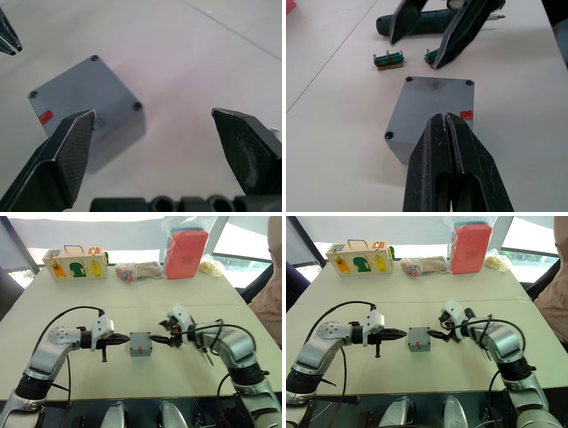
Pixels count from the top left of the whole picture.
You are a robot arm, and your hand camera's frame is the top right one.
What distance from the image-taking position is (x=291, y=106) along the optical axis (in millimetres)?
259

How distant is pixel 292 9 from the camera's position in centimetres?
47.1

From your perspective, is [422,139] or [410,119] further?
[410,119]

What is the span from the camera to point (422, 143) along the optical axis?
0.071 metres

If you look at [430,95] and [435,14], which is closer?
[430,95]

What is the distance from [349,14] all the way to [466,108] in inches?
16.48

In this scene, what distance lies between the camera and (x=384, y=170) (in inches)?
7.16

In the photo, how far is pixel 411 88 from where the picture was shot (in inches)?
6.77

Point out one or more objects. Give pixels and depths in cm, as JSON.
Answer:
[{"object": "screwdriver", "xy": [431, 22], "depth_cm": 30.5}, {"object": "lid", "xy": [438, 99], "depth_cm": 15.9}]

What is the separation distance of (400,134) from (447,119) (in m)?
0.067

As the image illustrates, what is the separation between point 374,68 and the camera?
0.283 meters

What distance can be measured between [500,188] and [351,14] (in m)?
0.487

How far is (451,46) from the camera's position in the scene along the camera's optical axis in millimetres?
145

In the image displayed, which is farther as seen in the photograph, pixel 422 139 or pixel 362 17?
pixel 362 17

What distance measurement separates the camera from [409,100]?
0.163 m

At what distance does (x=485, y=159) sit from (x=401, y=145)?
9.0 cm

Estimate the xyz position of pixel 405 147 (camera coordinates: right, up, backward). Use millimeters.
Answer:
(-18, -35, -143)

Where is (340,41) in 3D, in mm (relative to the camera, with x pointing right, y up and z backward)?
(-174, 128, -344)
